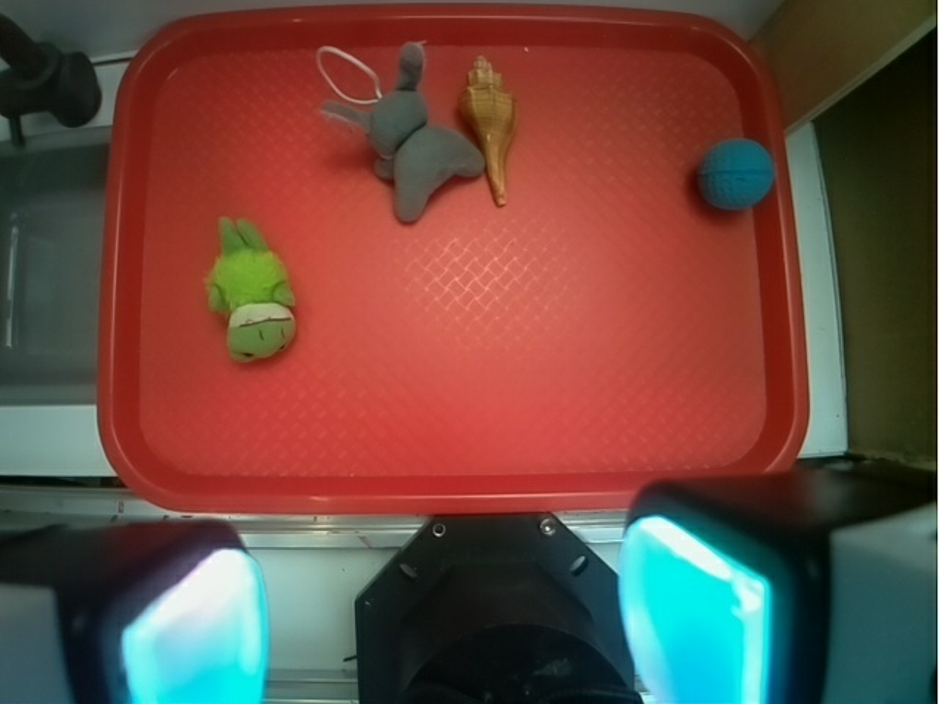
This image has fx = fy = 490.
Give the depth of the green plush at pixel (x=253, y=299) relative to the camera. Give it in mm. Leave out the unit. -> 248
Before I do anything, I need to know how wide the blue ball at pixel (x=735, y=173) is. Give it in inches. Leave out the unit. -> 1.6
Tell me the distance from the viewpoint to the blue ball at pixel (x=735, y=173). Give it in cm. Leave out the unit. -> 24.9
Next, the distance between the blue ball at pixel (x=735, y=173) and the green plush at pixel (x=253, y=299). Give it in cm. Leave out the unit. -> 26.3
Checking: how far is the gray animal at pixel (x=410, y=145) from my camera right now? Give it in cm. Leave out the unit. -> 25.2
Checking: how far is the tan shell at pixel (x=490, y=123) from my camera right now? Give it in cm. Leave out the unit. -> 26.6
